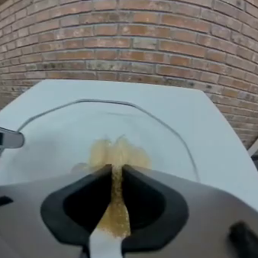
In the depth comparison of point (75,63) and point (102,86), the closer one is point (102,86).
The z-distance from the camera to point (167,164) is 23 centimetres.
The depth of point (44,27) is 37 centimetres.
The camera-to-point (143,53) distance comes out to 47 centimetres.
